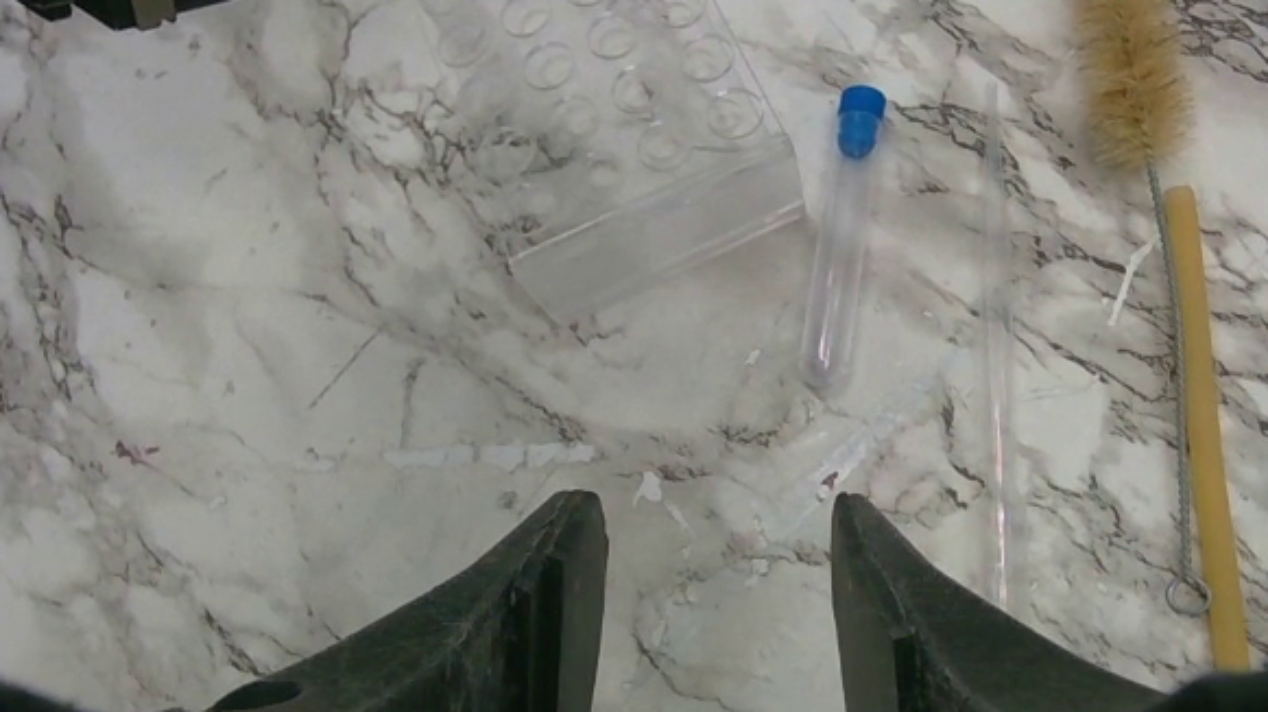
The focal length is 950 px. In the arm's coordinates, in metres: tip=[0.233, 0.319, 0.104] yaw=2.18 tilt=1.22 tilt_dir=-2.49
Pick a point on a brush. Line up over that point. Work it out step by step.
Brush: at (1138, 92)
Where the gripper would land: (775, 593)
Gap right in the image ≈ 0.097 m
Gap up in the image ≈ 0.120 m
Image right, in the arm's axes = (cos(yaw), sin(yaw)) = (cos(2.18), sin(2.18)) = (-0.572, 0.820)
Image up, in the arm's axes = (-sin(yaw), cos(yaw)) = (-0.820, -0.572)
Move = gap right * image right + gap up * image up = 0.097 * (-0.572, 0.820) + 0.120 * (-0.820, -0.572) = (-0.154, 0.011) m
Target = tip + move = (0.233, 0.319) + (-0.154, 0.011) = (0.079, 0.330) m
Distance to move = sqrt((-0.154)^2 + 0.011^2) = 0.154 m
Lined up already (within 0.02 m)? 0.154 >= 0.02, so no
